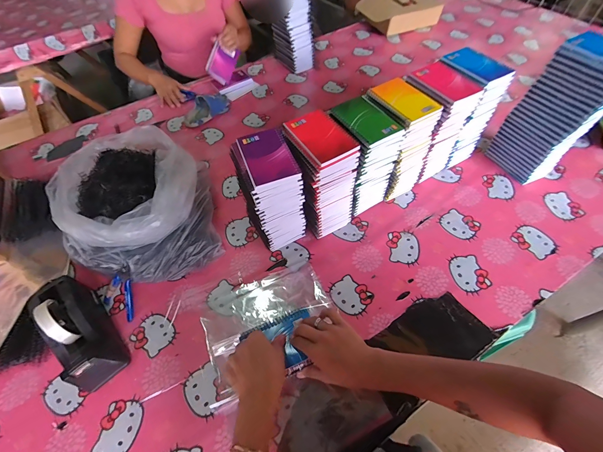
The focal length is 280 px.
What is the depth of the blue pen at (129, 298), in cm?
56.8
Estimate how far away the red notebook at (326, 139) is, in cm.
51.2
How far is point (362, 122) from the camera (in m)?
0.53
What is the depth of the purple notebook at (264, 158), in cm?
48.9
